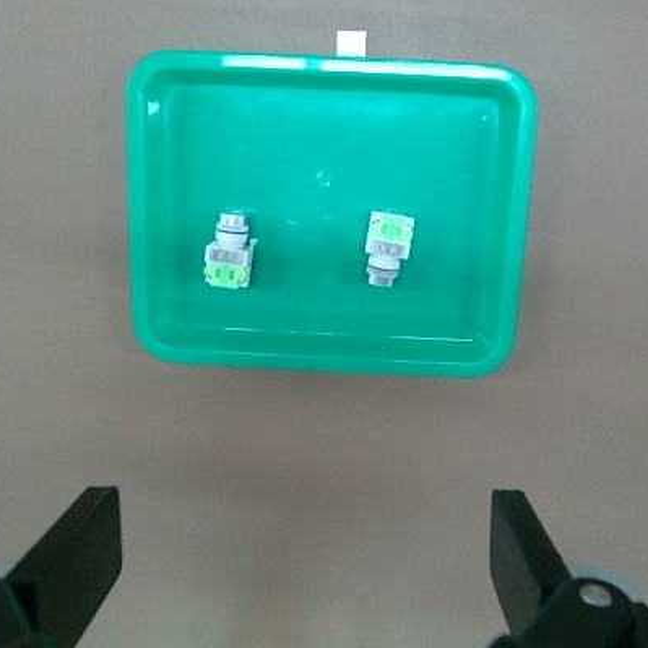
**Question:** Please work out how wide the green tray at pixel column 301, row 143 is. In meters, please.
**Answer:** roughly 0.329 meters

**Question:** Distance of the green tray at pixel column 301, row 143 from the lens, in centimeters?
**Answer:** roughly 54.3 centimeters

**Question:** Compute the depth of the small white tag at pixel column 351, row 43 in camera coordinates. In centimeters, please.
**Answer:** roughly 52.4 centimeters

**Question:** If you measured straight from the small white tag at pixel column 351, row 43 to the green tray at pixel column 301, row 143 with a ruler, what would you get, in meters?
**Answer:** roughly 0.093 meters

